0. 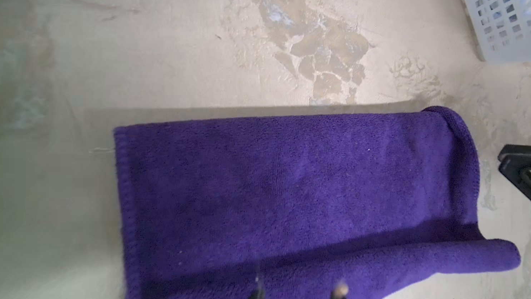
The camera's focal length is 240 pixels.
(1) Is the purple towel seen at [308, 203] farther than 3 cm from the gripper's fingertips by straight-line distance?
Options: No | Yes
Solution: Yes
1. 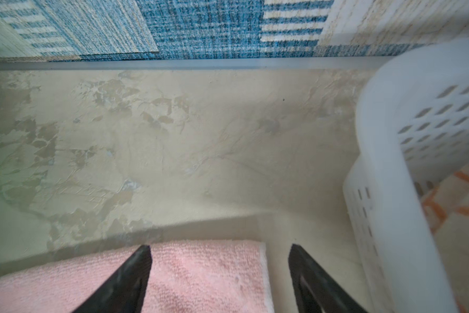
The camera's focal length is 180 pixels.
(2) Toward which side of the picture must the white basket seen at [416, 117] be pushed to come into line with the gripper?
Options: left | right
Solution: left
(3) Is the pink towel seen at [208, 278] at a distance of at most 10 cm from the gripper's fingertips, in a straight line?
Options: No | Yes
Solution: Yes
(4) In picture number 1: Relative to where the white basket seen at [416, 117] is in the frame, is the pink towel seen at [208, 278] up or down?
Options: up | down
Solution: down
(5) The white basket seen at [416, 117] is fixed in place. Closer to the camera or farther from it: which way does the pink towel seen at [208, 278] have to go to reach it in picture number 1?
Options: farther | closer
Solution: closer
